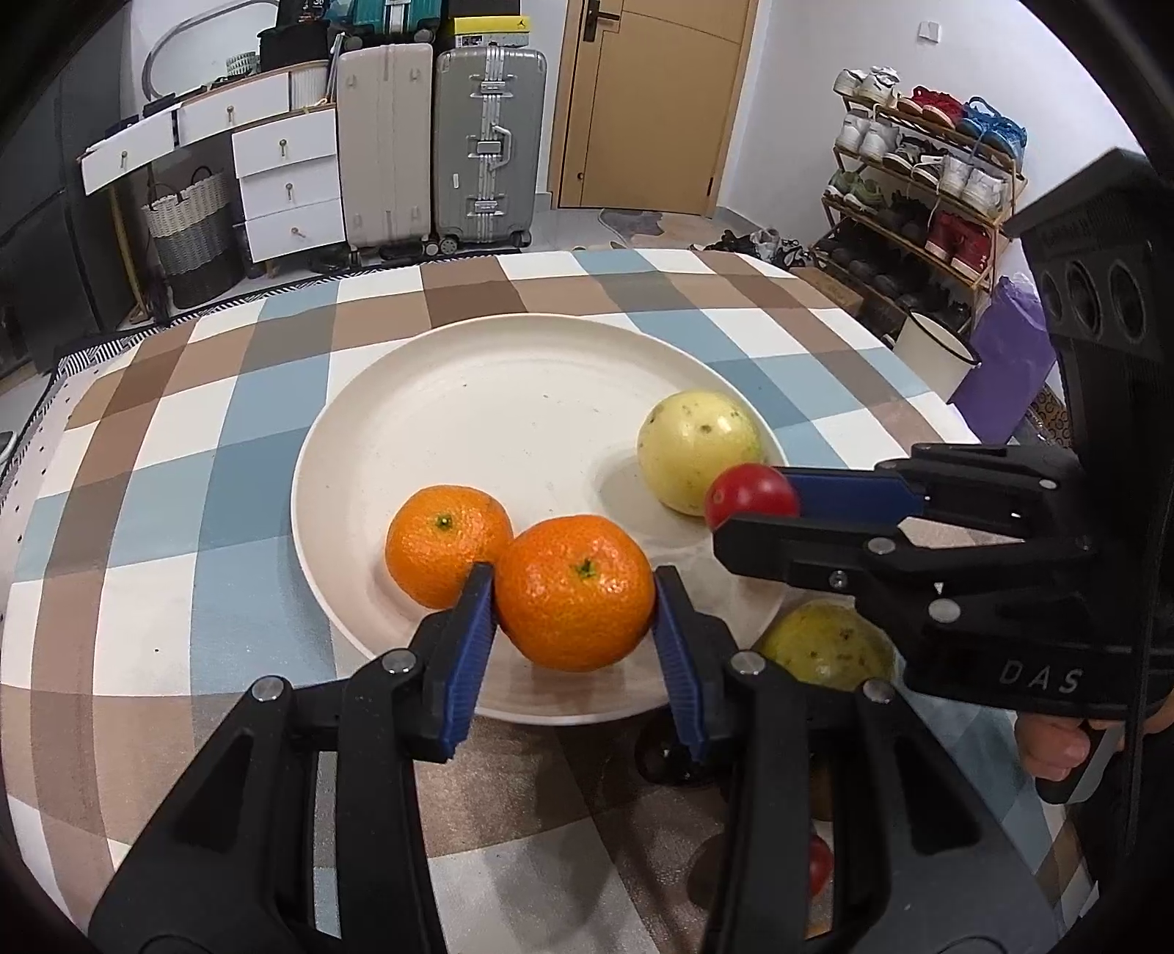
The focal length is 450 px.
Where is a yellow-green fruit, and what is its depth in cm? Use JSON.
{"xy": [695, 435], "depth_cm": 15.1}
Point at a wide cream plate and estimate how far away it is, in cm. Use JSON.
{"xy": [527, 409], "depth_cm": 21.6}
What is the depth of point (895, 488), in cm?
11.8
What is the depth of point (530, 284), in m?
0.318
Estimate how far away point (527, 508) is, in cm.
17.7
